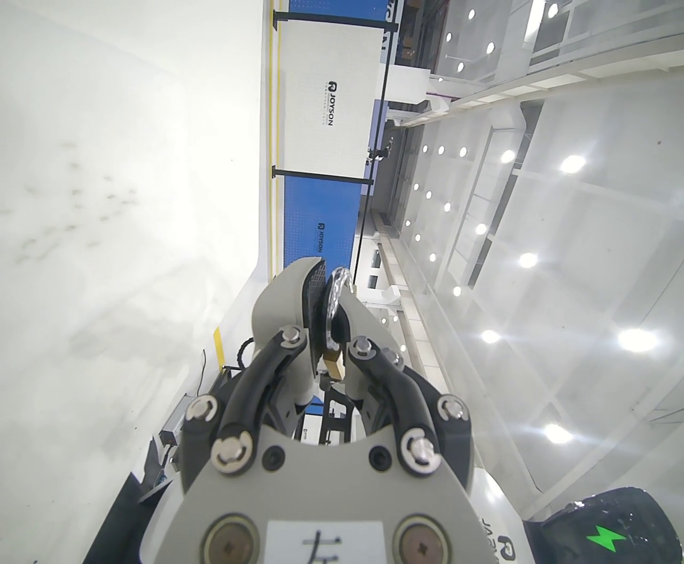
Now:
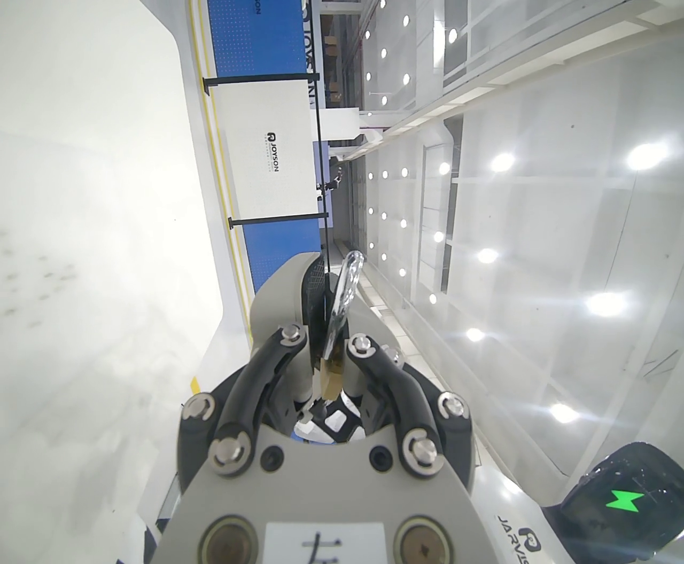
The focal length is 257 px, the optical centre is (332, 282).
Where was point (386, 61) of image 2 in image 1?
[472, 23]
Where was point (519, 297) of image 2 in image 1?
[548, 311]
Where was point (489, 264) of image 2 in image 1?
[526, 269]
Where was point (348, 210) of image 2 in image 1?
[392, 181]
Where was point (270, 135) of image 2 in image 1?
[331, 85]
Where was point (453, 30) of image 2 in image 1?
[554, 4]
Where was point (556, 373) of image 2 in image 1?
[561, 394]
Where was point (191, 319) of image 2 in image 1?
[227, 263]
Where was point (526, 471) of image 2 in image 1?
[502, 476]
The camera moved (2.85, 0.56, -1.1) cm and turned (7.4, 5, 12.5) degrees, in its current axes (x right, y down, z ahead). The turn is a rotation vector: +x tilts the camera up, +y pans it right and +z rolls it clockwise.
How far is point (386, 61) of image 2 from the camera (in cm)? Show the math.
Match in image 1: (472, 23)
Lens distortion: too large to triangulate
Estimated depth: about 615.4 cm
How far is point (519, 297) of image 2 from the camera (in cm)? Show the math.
Match in image 1: (548, 311)
Lens distortion: too large to triangulate
Estimated depth: about 416.8 cm
